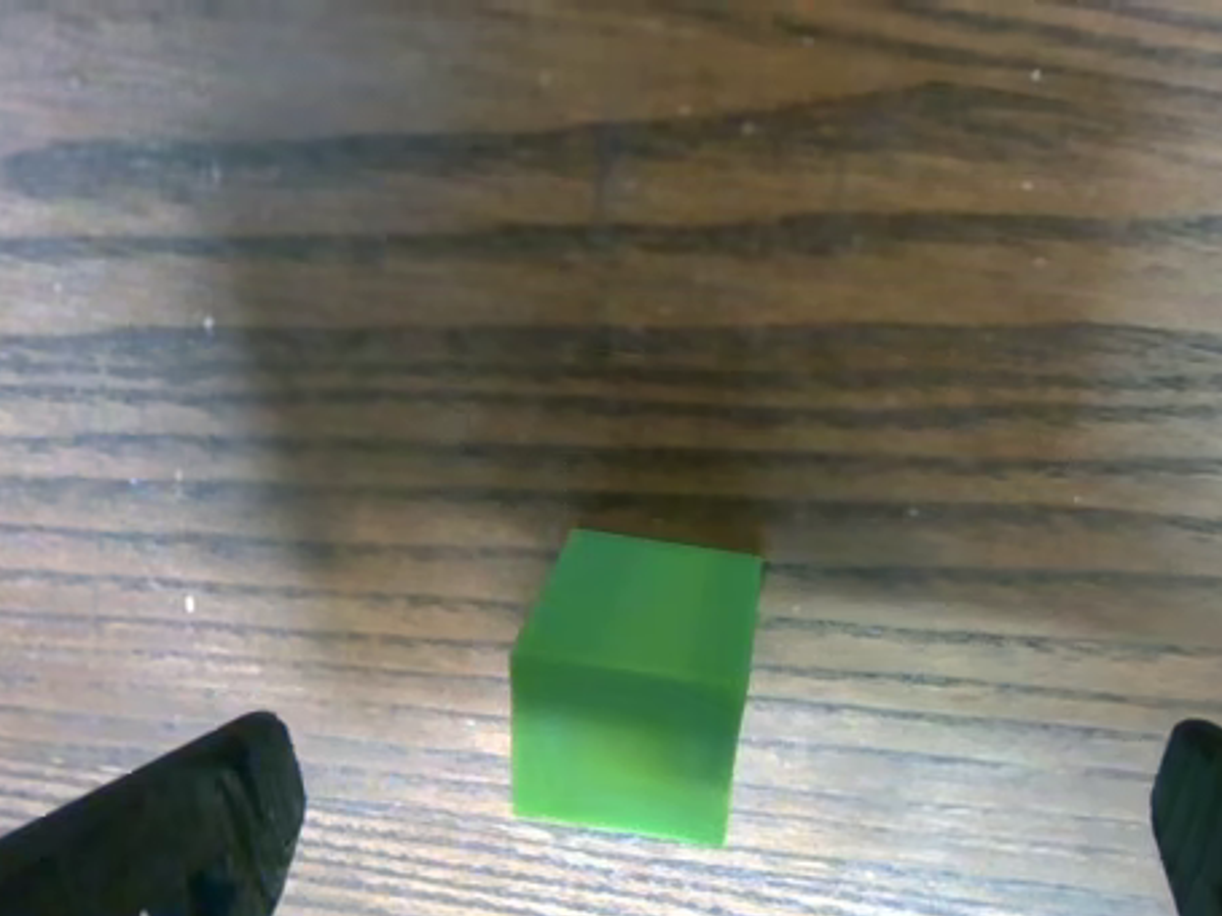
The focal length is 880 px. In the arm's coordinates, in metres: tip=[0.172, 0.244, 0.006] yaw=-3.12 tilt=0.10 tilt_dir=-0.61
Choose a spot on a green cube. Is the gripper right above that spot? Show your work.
Green cube: at (640, 683)
Going straight down, the gripper lands at: (732, 762)
Error right in the picture ≈ -0.010 m
Error up in the picture ≈ 0.012 m
Picture right, in the arm's axes = (cos(yaw), sin(yaw)) = (cos(-3.12), sin(-3.12)) = (-1.000, -0.022)
Picture up, in the arm's axes = (-sin(yaw), cos(yaw)) = (0.022, -1.000)
Move = error right × picture right + error up × picture up = -0.010 × (-1.000, -0.022) + 0.012 × (0.022, -1.000) = (0.010, -0.012) m
Goal = tip + move = (0.172, 0.244) + (0.010, -0.012) = (0.182, 0.232) m
Length of the move = √(0.010² + (-0.012)²) = 0.016 m
Lined up (within 0.02 m)? 0.016 < 0.02, so yes
